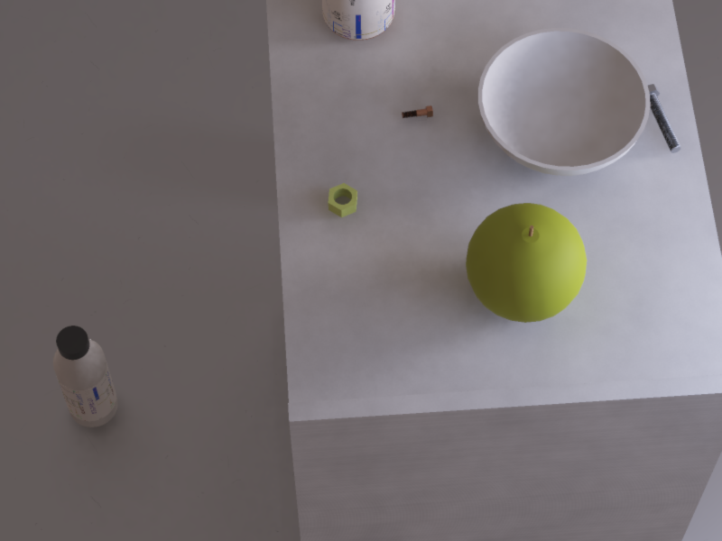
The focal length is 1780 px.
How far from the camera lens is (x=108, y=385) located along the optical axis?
174.9 centimetres

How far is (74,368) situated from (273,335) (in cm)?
23.9

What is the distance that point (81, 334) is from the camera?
167.9cm

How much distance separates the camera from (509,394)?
1.165 m

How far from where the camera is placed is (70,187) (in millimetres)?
1931

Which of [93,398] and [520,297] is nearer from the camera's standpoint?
[520,297]

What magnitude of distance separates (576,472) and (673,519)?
142 millimetres

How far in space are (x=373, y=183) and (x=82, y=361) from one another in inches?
21.35

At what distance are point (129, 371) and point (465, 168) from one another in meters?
0.677

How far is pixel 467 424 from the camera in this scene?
118.0cm

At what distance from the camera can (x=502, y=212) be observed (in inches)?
45.61

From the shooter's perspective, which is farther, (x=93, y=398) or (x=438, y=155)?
(x=93, y=398)

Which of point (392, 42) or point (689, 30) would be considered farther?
point (689, 30)

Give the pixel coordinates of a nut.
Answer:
(342,192)

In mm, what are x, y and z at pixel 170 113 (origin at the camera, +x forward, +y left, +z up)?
(1977, 212, 175)

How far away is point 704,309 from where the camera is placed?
1195mm

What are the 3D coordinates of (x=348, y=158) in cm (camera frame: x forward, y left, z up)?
(125.4, 0.9, 7.9)

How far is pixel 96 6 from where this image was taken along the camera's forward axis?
2.048m
